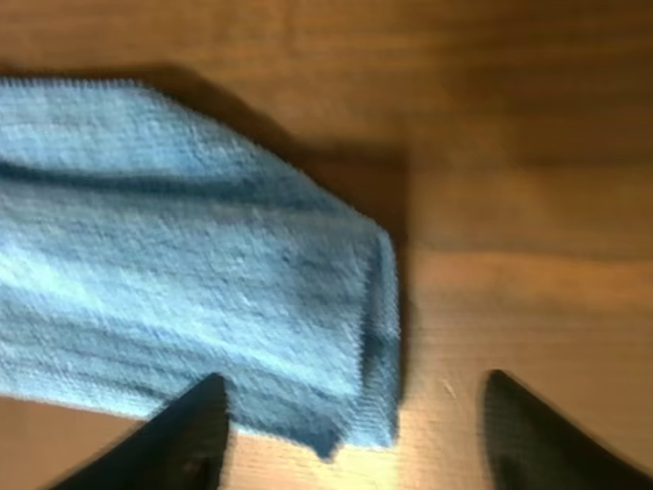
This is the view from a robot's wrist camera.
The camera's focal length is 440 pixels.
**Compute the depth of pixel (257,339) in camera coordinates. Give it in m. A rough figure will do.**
0.14 metres

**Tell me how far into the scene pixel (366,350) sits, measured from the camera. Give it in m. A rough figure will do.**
0.13 metres

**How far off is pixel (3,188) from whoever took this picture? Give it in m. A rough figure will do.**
0.16 metres

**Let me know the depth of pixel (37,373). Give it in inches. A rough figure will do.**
7 inches

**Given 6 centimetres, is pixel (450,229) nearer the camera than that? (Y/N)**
N

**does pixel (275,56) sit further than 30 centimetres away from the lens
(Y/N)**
N

